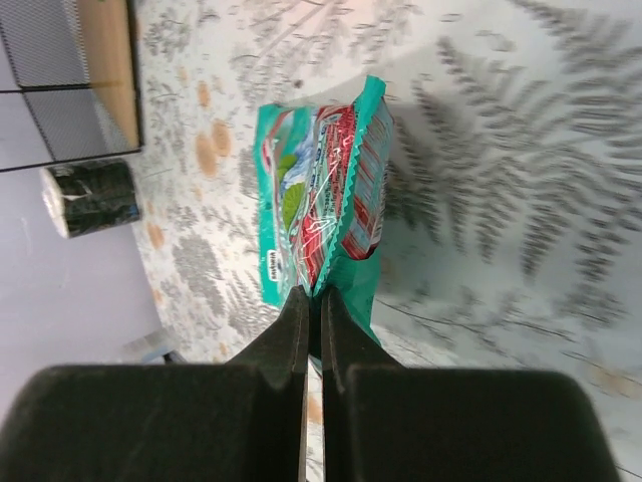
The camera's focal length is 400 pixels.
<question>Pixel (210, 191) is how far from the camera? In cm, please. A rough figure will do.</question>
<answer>37 cm</answer>
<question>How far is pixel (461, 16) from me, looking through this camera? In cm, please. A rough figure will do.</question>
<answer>14 cm</answer>
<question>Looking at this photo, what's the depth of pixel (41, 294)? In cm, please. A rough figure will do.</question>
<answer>64 cm</answer>
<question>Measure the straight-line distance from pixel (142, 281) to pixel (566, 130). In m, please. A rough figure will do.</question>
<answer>0.74 m</answer>
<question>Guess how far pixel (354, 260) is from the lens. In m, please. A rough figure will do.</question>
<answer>0.14 m</answer>
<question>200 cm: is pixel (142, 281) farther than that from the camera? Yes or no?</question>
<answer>No</answer>
